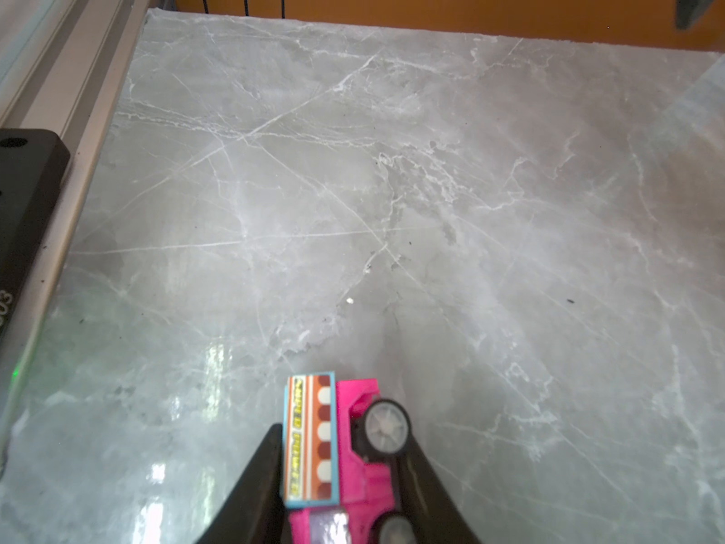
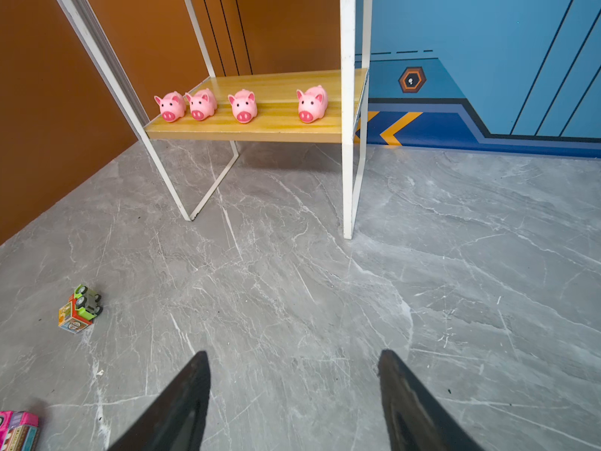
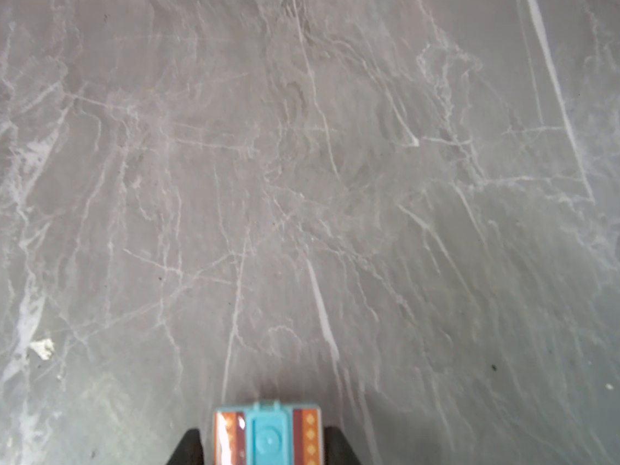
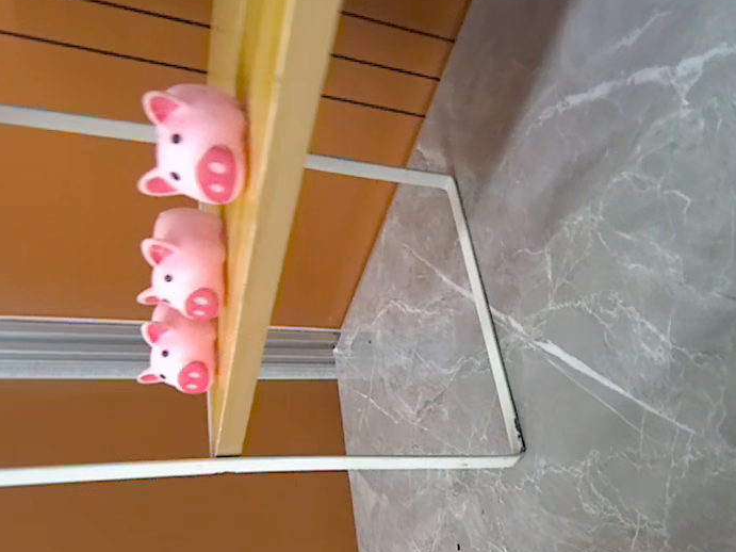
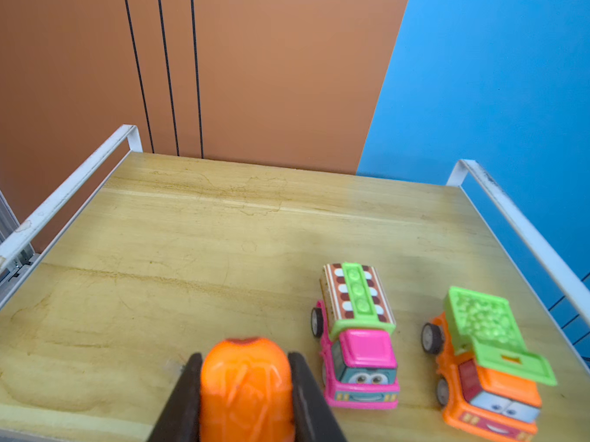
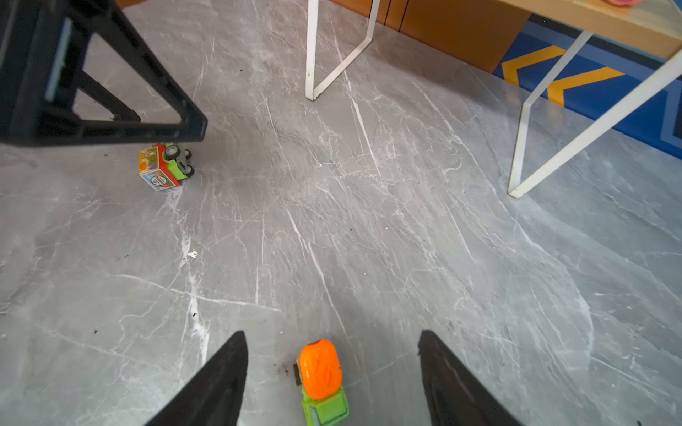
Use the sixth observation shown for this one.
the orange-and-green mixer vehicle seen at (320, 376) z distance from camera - 6 inches
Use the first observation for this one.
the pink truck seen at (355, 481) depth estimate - 3 inches
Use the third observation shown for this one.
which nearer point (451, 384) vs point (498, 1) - Point (451, 384)
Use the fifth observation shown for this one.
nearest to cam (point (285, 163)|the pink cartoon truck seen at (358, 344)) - The pink cartoon truck seen at (358, 344)
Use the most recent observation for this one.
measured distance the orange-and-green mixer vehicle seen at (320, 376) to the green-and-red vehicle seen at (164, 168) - 8 inches
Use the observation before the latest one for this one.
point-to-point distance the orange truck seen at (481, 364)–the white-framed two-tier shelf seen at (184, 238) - 6 inches
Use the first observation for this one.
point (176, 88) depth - 7 inches
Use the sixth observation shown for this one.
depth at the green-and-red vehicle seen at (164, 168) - 9 inches
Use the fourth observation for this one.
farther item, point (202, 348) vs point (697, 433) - Point (202, 348)
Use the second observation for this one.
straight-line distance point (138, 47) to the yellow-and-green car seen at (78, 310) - 24 inches
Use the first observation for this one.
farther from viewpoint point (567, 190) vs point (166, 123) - Point (567, 190)
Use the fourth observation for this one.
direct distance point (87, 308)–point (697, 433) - 27 inches
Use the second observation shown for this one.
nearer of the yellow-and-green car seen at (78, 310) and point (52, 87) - The yellow-and-green car seen at (78, 310)
